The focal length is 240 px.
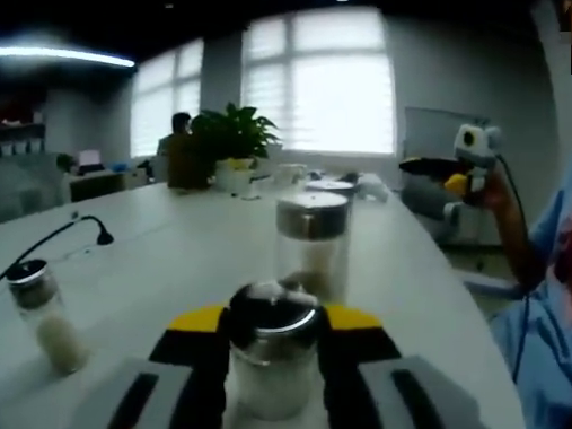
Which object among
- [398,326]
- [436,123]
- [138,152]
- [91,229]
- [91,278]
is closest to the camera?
[398,326]

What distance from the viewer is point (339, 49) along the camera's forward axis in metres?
2.034

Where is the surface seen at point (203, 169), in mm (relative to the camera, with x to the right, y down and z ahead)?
(-361, -194, 978)

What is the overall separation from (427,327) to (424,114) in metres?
2.075

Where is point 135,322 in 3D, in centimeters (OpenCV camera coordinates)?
(-14.9, 11.2, 18.5)

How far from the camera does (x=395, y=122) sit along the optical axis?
6.726 feet

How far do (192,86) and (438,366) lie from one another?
3.568m

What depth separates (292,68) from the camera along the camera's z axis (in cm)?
225.7

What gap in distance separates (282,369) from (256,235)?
365 millimetres

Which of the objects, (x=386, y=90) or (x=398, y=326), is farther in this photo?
(x=386, y=90)

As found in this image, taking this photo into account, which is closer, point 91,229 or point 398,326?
point 398,326

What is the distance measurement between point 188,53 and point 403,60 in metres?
2.887

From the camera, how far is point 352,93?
2133 mm

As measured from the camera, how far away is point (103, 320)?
172 millimetres

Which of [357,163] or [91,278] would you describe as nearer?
[91,278]

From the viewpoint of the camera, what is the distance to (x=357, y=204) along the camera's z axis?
73.1cm

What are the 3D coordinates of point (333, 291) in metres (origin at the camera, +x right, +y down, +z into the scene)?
(0.041, 0.066, 0.192)

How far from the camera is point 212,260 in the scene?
342 millimetres

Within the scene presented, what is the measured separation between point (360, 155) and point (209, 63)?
7.460 ft

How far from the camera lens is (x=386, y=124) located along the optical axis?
6.896 feet

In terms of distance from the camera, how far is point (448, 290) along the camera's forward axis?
0.242 m

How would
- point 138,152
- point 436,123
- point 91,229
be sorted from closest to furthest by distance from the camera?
point 91,229, point 436,123, point 138,152

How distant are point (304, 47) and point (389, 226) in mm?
2492
